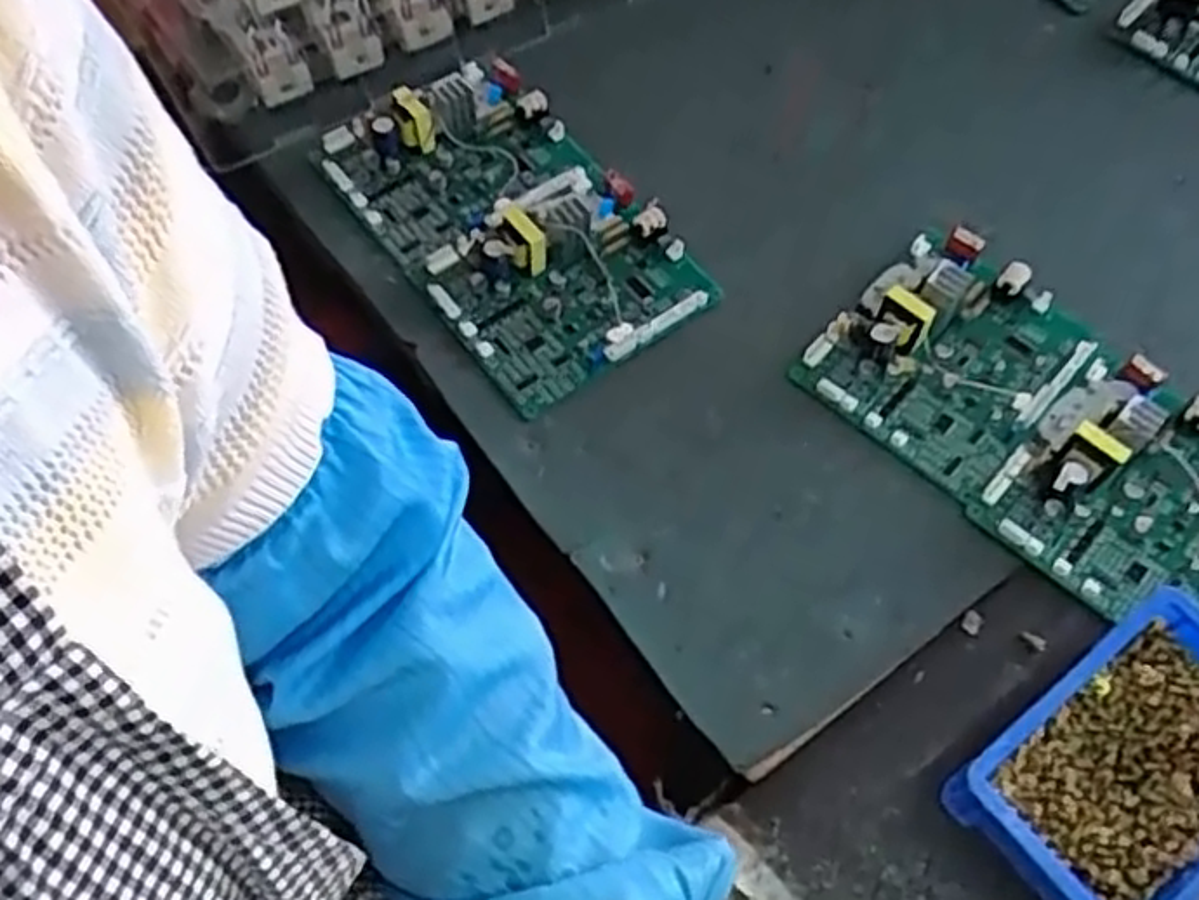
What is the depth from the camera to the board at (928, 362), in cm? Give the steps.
Edges: (858, 429), (1028, 266)
Actual span across the view ≈ 13.7 cm
Apparent span = √((1028 − 858)² + (429 − 266)²) = 236 px
Focal length ≈ 1060 px
Distance from the camera = focal length × actual span ÷ apparent span = 1060 × 13.7 ÷ 236 = 61.5 cm
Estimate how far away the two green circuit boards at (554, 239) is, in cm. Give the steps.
Edges: (412, 90), (634, 355)
Actual span across the view ≈ 21.3 cm
Apparent span = √((634 − 412)² + (355 − 90)²) = 346 px
Distance from the camera = focal length × actual span ÷ apparent span = 1060 × 21.3 ÷ 346 = 65.3 cm
